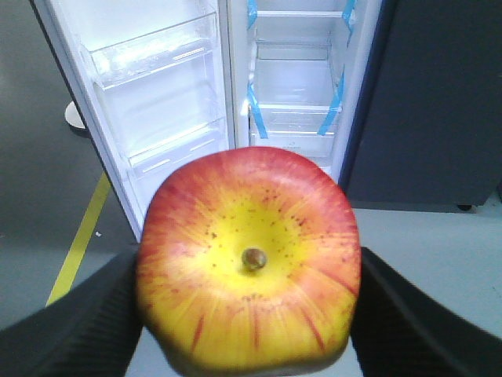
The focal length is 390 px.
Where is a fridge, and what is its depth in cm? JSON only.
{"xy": [176, 82], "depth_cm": 92.1}
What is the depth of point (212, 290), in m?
0.090
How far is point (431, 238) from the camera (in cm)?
130.1
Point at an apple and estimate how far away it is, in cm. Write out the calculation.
Pixel: (248, 276)
Endpoints: (137, 261), (360, 261)
Apparent size = 360 - 137 = 223 px
Actual size ≈ 5.8 cm
Depth = focal length × actual size / apparent size = 390 × 5.8 / 223 = 10.1 cm
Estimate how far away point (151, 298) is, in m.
0.091
